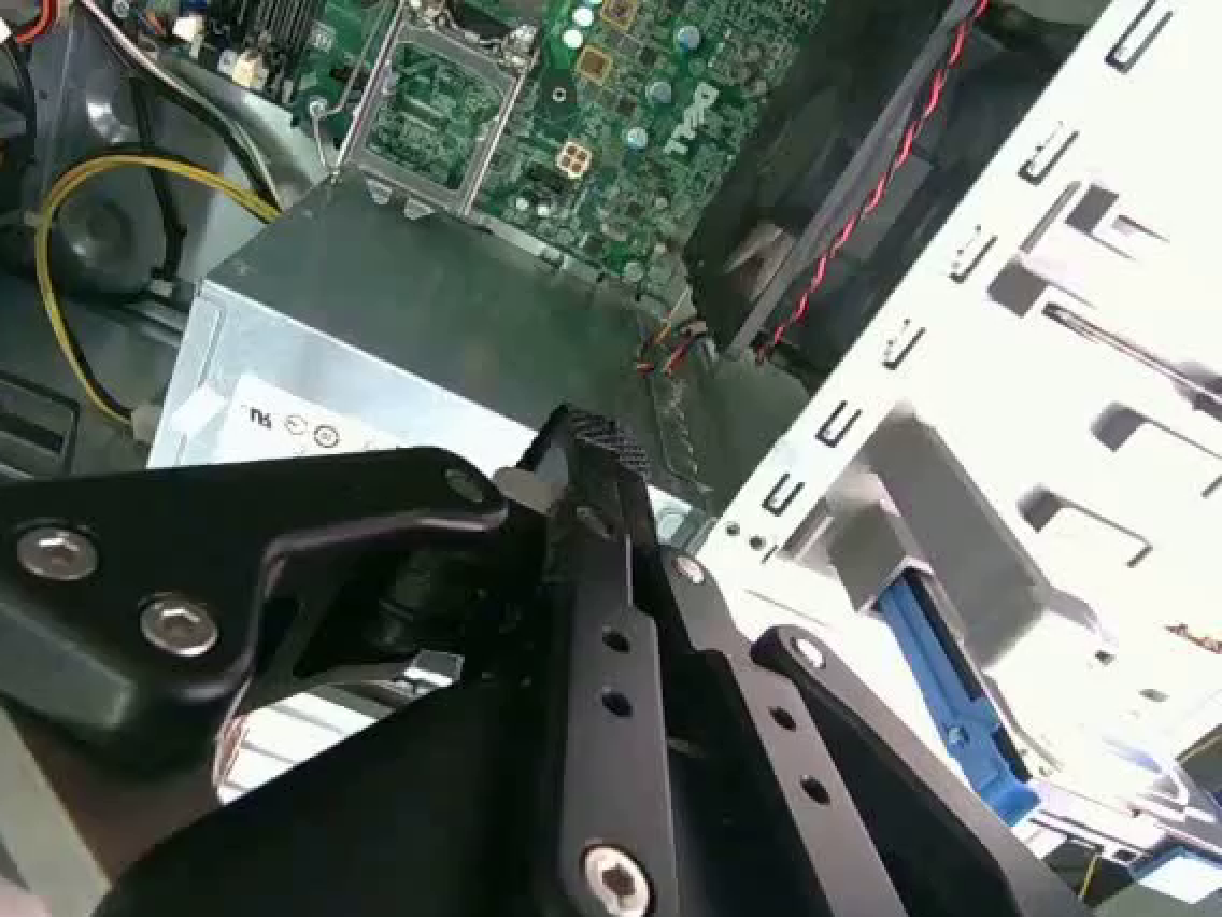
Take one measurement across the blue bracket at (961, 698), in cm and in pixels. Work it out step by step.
Physical span ≈ 1.9 cm
Edge pixels: (933, 713), (979, 689)
Span in the image = √((979 − 933)² + (713 − 689)²) = 52 px
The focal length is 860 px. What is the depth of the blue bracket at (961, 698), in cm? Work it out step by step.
Distance from the camera = focal length × physical span ÷ span in the image = 860 × 1.9 ÷ 52 = 31.4 cm
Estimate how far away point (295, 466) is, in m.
0.100
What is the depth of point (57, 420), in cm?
23.0
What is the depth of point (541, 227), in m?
0.327
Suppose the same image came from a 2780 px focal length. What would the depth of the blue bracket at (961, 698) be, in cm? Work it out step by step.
Distance from the camera = focal length × physical span ÷ span in the image = 2780 × 1.9 ÷ 52 = 101.6 cm
